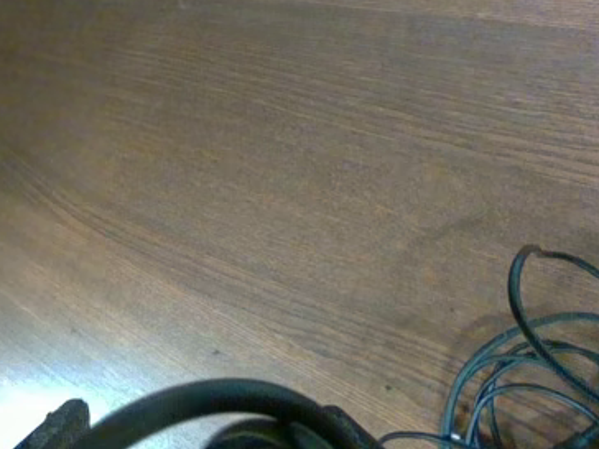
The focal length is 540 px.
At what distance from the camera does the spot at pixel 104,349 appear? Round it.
47 cm.
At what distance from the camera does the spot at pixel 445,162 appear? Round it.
40 cm.
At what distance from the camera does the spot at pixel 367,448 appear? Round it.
8 cm.
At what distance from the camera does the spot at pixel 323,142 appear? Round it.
44 cm.
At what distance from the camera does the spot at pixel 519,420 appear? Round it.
34 cm.
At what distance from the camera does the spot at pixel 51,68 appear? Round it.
61 cm.
